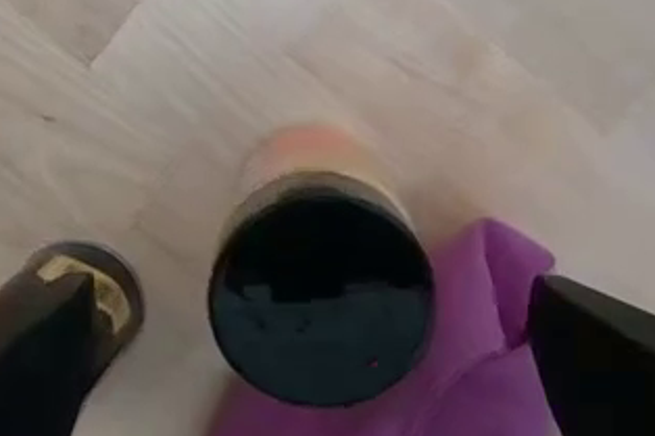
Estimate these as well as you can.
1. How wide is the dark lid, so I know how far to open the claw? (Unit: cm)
4.1 centimeters
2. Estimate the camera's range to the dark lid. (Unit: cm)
12.6 centimeters
